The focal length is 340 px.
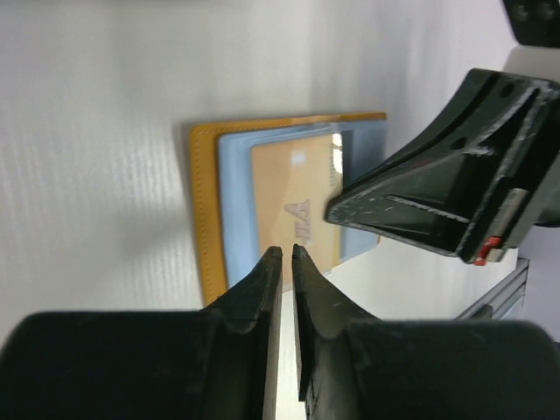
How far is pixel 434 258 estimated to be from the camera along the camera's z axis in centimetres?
36.2

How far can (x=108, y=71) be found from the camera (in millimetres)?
133

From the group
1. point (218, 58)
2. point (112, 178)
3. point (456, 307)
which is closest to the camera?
point (112, 178)

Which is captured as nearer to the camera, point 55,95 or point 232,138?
point 55,95

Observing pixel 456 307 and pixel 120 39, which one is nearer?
pixel 120 39

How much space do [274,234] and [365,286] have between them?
12.4 centimetres

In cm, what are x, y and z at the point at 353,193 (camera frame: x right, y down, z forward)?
(4.0, -1.0, 19.8)

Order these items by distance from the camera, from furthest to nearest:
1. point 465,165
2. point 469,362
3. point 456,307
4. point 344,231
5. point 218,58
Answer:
point 456,307
point 344,231
point 465,165
point 218,58
point 469,362

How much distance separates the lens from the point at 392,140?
27.3 cm

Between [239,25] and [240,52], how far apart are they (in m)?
0.013

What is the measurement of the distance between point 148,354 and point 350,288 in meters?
0.249

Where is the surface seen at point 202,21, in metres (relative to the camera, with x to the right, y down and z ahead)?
(-0.037, -0.086, 0.155)

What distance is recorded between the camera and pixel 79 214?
0.134 m

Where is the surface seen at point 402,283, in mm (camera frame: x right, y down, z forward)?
(112, 69, 323)

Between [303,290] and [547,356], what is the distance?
0.066 metres

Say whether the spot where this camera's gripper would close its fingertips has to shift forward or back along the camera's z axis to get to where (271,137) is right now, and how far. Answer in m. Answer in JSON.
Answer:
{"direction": "forward", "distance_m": 0.029}

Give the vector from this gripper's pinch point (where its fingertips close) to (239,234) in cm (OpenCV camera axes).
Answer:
(-2.5, -0.7, 3.0)

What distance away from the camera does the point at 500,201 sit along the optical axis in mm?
179

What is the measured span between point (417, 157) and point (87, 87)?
16.5 centimetres

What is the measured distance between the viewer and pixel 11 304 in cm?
12.4

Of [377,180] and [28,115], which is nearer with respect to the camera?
[28,115]

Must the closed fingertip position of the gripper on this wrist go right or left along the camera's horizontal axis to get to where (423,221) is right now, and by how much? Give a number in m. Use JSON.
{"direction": "right", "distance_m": 0.083}

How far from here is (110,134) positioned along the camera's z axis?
13.7 cm

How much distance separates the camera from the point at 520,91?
164mm

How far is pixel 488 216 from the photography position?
18.5 centimetres

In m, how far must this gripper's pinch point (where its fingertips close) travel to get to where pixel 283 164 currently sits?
0.057

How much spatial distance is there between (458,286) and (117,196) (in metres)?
0.417
